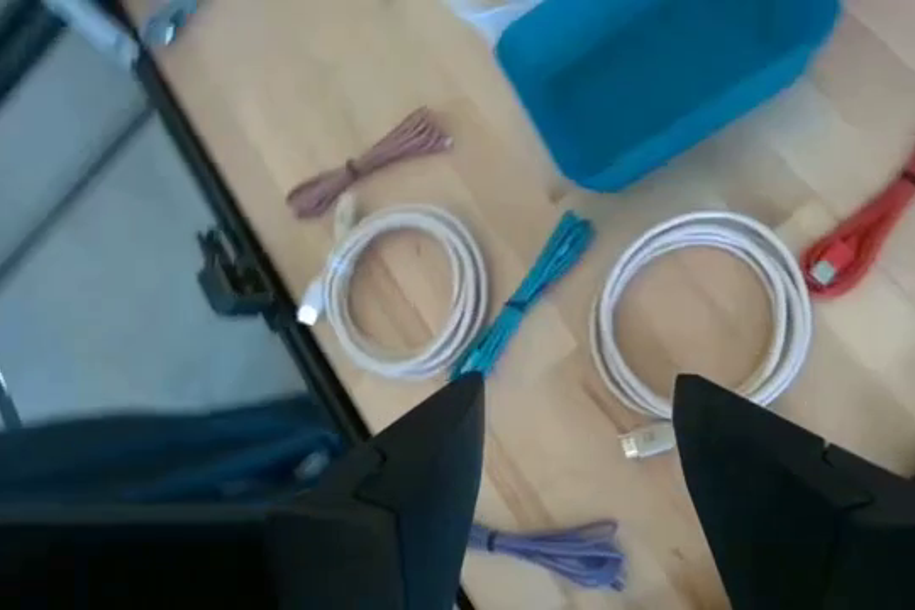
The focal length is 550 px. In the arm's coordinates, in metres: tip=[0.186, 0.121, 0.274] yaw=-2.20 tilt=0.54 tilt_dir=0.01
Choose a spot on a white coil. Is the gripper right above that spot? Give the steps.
White coil: at (700, 317)
Going straight down, the gripper lands at: (690, 358)
Offset right in the image ≈ 0.007 m
Offset up in the image ≈ 0.028 m
Image right, in the arm's axes = (cos(yaw), sin(yaw)) = (cos(-2.20), sin(-2.20)) = (-0.589, -0.808)
Image up, in the arm's axes = (-sin(yaw), cos(yaw)) = (0.808, -0.589)
Move = offset right × image right + offset up × image up = 0.007 × (-0.589, -0.808) + 0.028 × (0.808, -0.589) = (0.019, -0.022) m
Goal = tip + move = (0.186, 0.121) + (0.019, -0.022) = (0.205, 0.099) m
Length of the move = √(0.019² + (-0.022)²) = 0.029 m
Lined up (within 0.02 m)? 0.029 ≥ 0.02, so no
